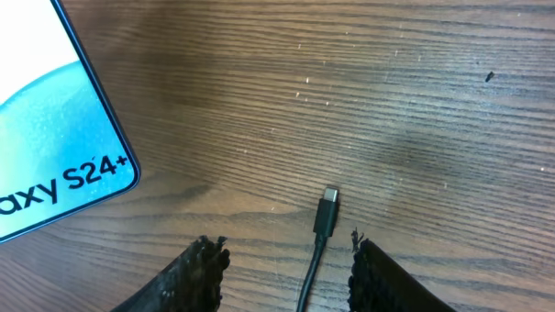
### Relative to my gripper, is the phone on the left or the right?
left

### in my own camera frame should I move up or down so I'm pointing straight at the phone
up

